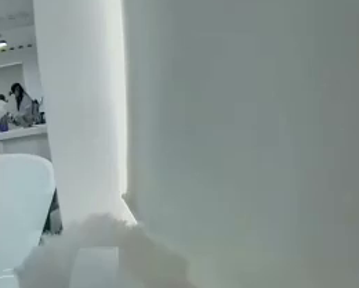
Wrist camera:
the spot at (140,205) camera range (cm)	41
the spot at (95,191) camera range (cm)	46
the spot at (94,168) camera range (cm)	45
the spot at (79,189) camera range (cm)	44
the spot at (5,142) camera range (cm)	106
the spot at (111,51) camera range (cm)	44
